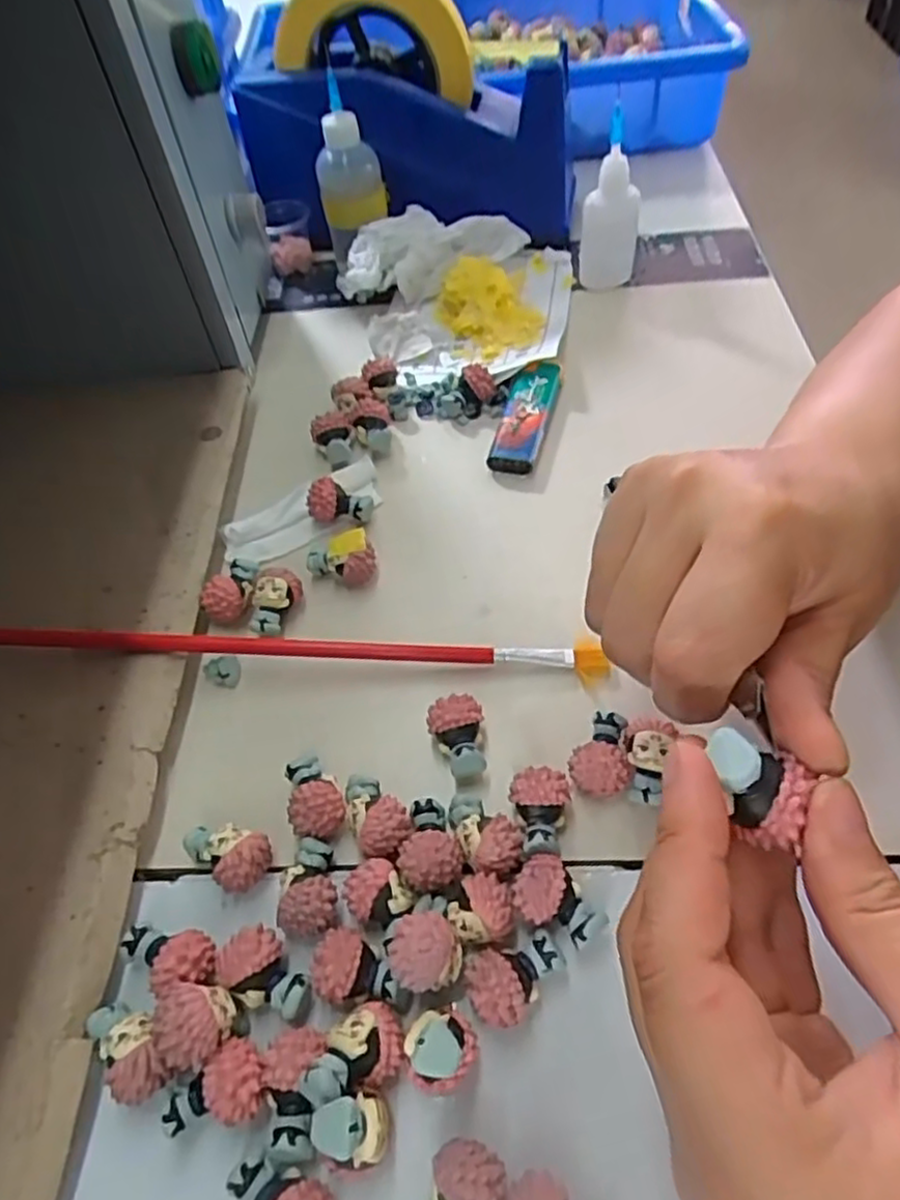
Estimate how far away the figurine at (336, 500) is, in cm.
33.3
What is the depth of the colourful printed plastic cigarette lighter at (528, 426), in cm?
36.3
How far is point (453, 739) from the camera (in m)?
0.25
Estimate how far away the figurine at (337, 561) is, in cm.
31.0
